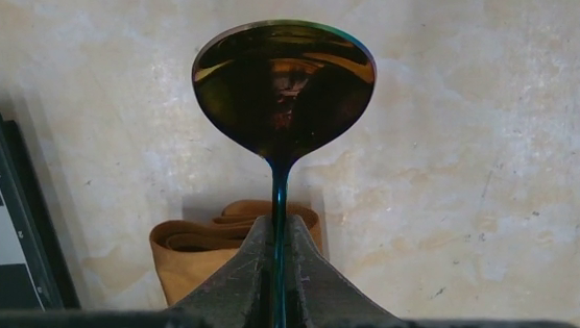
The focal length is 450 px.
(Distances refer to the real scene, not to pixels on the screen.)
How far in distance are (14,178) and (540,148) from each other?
0.267 m

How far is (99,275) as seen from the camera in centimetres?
27.7

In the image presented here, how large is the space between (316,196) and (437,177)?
0.062 m

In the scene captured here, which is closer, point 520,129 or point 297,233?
point 297,233

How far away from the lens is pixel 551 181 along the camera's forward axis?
0.217 meters

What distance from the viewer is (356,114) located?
5.33 inches

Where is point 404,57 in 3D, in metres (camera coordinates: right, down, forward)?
(0.053, -0.049, 0.208)

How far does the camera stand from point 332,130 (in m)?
0.134

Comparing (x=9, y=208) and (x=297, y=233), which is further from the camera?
(x=9, y=208)

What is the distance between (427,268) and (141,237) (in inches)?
6.39

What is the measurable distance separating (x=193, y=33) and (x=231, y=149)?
0.199 feet

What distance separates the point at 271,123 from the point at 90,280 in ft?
0.680

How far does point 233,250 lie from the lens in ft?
0.715

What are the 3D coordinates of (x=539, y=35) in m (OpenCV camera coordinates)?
(0.110, -0.057, 0.196)

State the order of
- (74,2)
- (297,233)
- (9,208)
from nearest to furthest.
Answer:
1. (297,233)
2. (74,2)
3. (9,208)

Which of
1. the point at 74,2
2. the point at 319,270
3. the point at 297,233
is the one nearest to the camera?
the point at 319,270

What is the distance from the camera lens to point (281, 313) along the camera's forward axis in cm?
10.6

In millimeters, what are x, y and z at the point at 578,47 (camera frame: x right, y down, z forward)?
(127, -51, 195)

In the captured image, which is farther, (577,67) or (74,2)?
(74,2)

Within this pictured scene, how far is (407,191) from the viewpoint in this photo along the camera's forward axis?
22.9 centimetres

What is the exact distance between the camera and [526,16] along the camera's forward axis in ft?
0.638

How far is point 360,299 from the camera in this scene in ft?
0.264

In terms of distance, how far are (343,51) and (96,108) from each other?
0.534 ft
